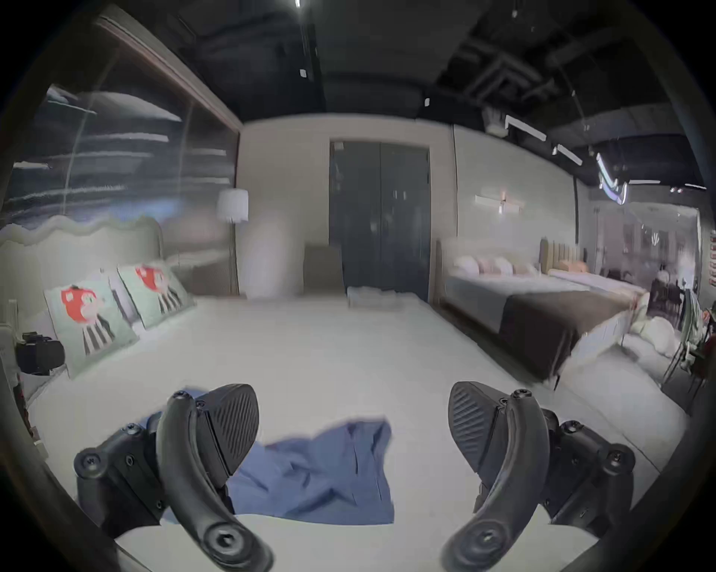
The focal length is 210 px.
Q1. please estimate depth for the point at [346, 209]
Use a full sentence.
A1. The point at [346, 209] sits 9.0 feet from the camera.

Q2. depth from camera for the point at [198, 334]
Use a full sentence.
A2. In this image, the depth of the point at [198, 334] is roughly 2.4 feet.

Q3. In this photo, does the point at [245, 257] lie less than 5.8 feet from the point the shot was taken from?
A3. no

Q4. Looking at this photo, what's the depth of the point at [421, 172]? Use a full sentence.
A4. The distance between the lens and the point at [421, 172] is 8.9 feet.

Q5. What's the z-distance of the point at [476, 120] from the camera? Use a full sentence.
A5. Along the camera's viewing axis, the point at [476, 120] is 8.3 feet out.

Q6. Checking: how far is the point at [390, 171] from my camera right now? Use a full sentence.
A6. From where the picture was taken, the point at [390, 171] is about 8.8 feet away.

